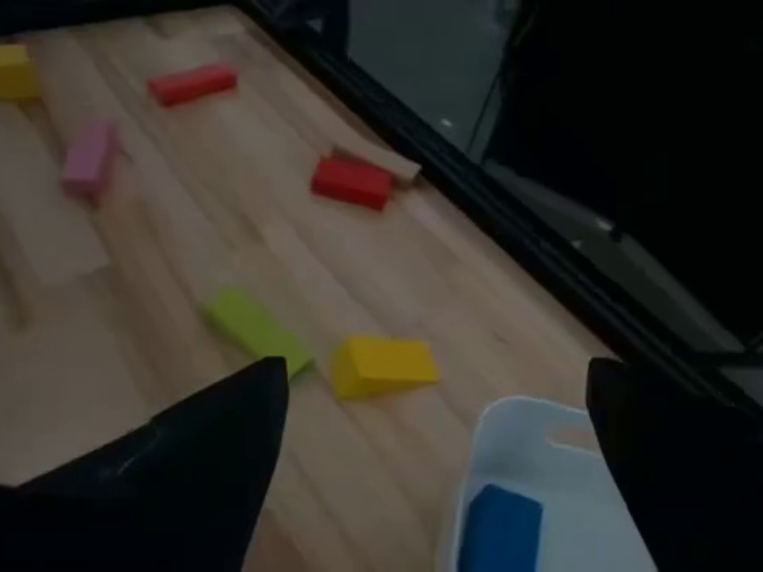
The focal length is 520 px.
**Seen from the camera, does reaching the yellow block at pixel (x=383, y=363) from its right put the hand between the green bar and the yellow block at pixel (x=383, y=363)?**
No

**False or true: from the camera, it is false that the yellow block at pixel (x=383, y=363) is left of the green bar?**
True

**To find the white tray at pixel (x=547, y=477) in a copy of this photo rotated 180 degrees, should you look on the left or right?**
Left

